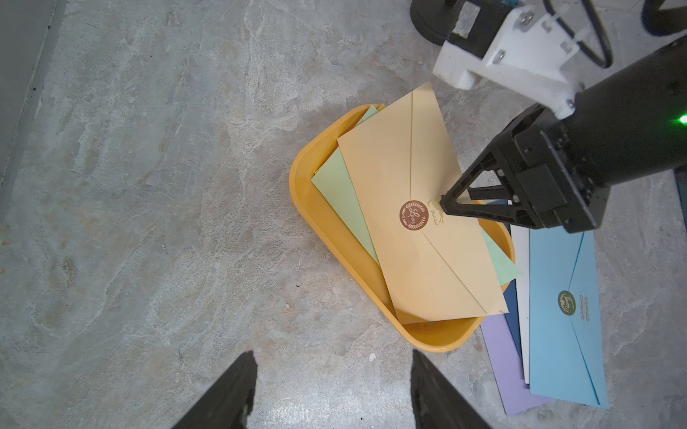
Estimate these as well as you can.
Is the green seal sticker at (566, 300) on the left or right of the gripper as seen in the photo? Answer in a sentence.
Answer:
Compared with the jaws, the green seal sticker at (566, 300) is off to the right.
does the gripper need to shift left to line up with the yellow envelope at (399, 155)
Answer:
Nope.
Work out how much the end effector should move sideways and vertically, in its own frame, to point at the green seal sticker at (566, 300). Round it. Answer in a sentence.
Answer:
To center the green seal sticker at (566, 300) on the tool axis, the gripper moves 0.31 m to the right and 0.15 m down.
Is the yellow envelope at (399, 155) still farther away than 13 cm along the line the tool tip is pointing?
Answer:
Yep.
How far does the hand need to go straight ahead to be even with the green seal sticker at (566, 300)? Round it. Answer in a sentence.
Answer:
Along the tool axis, the green seal sticker at (566, 300) sits beyond the tool tip by 0.18 m.
